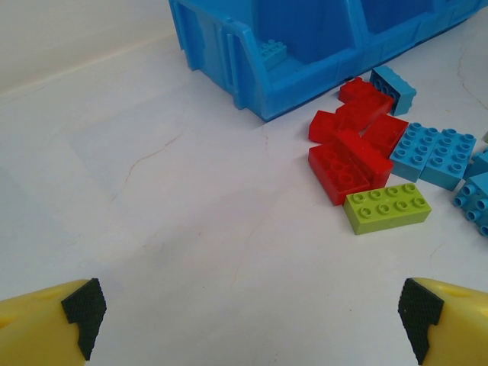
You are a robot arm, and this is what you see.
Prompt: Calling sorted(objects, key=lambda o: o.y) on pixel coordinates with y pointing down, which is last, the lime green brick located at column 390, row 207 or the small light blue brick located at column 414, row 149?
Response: the lime green brick

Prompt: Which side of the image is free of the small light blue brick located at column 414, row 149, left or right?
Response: left

